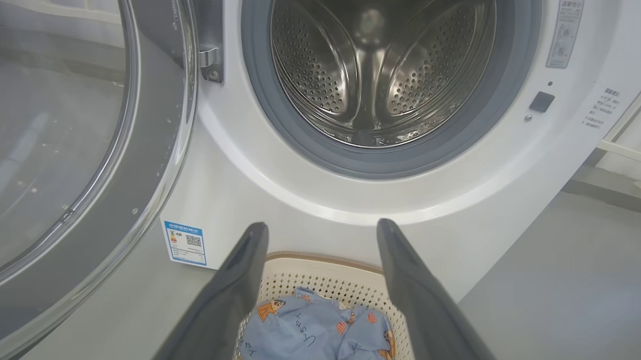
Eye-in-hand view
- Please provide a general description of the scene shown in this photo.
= The photo shows a white front-loading washing machine with its door open to the left, revealing an empty-looking metal drum. Below the opening, a beige perforated basket holds blue fabric with an orange pattern, and two dark gripper fingers extend into view from the bottom.
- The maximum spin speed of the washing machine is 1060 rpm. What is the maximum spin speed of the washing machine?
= The maximum spin speed of the washing machine is 1060 rpm.
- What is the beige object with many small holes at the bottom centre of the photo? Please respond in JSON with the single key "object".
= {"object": "basket"}
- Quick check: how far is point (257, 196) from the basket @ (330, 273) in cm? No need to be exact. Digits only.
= 19
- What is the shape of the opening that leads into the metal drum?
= Round
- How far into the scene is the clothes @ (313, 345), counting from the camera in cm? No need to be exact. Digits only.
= 40
